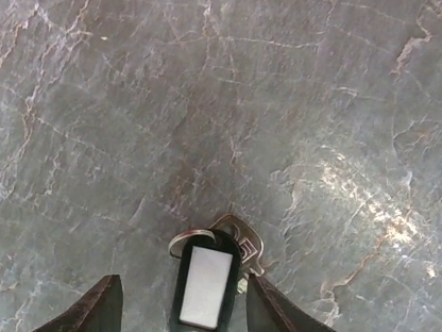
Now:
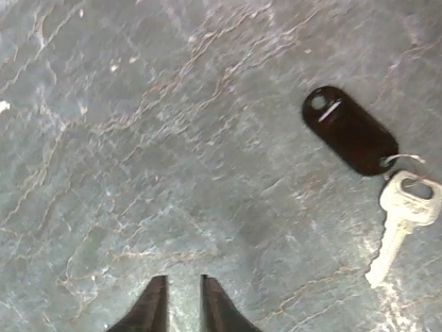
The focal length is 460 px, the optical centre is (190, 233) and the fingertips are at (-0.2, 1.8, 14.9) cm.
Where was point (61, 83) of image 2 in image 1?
out of view
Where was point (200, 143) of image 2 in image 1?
[37, 197]
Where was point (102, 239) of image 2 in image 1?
out of view
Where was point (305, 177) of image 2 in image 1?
[168, 181]
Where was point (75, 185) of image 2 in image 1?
out of view
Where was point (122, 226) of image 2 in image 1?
out of view
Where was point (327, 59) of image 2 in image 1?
[130, 36]
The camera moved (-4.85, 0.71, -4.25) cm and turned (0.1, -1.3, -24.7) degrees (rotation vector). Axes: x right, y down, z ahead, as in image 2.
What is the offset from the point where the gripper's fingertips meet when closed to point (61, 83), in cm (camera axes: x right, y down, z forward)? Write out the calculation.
In image 1: out of view, so can't triangulate
Depth ~ 23.2 cm
Right of the camera = (x - centre x) * depth / focal length = (61 - 190) * 23.2 / 460 = -6.5 cm
Down from the camera = (y - centre y) * depth / focal length = (83 - 233) * 23.2 / 460 = -7.6 cm
Offset = (right, down, depth) - fingertips = (-6.5, -7.6, 23.2) - (-0.2, 1.8, 14.9) = (-6.3, -9.4, 8.3) cm
Between the fingers? no
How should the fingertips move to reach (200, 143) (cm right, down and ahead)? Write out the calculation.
In image 1: (37, 197)
Lens distortion: small
Without the rotation = (37, 197) rotated by (-0.1, 1.3, 24.7) degrees = (77, 140)
Disparity in x = 77 - 200 = -123 px
Pixels from centre = 77 - 190 = -113 px
Depth = (focal length * move right - pixels from centre * move ahead) / disparity = (460 * (-4.85) - (-113) * (-4.25)) / (-123) = (-2231 - 480.25) / (-123) = -2711.25 / (-123) = 22.0 cm
Right of the camera = (x - centre x) * depth / focal length = (200 - 190) * 22.0 / 460 = 0.5 cm
Down from the camera = (y - centre y) * depth / focal length = (143 - 233) * 22.0 / 460 = -4.3 cm
Offset = (right, down, depth) - fingertips = (0.5, -4.3, 22.0) - (-0.2, 1.8, 14.9) = (0.7, -6.1, 7.1) cm
Between the fingers? no
